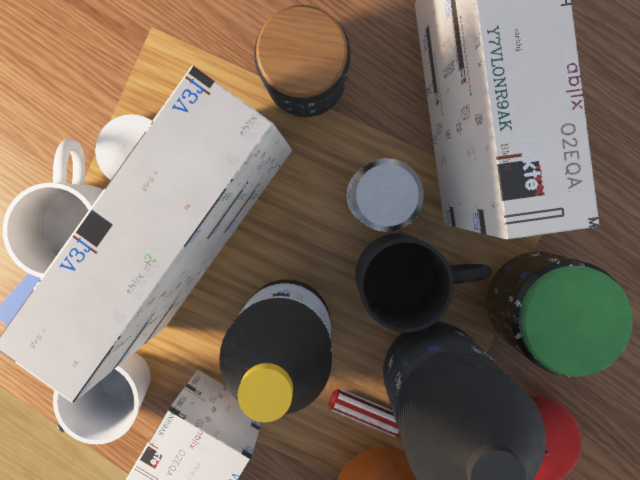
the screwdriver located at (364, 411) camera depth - 811 mm
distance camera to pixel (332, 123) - 819 mm
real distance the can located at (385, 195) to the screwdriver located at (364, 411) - 217 mm
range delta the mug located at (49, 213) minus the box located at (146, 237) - 301 mm
